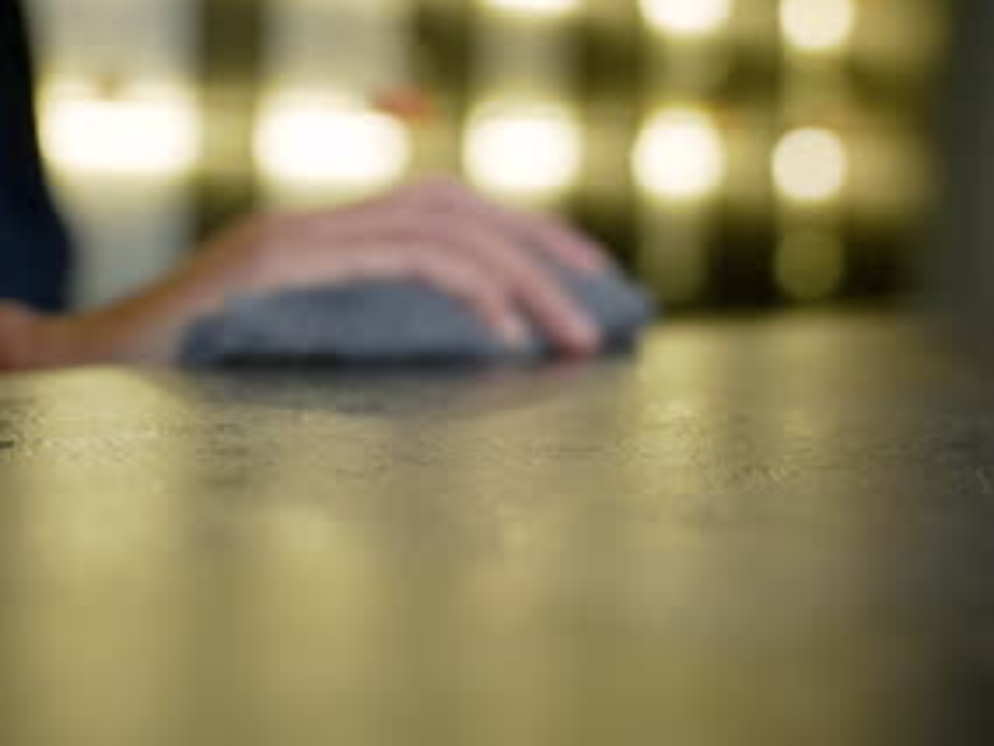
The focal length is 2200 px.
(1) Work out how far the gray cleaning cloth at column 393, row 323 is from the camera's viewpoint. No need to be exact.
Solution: 69 centimetres.
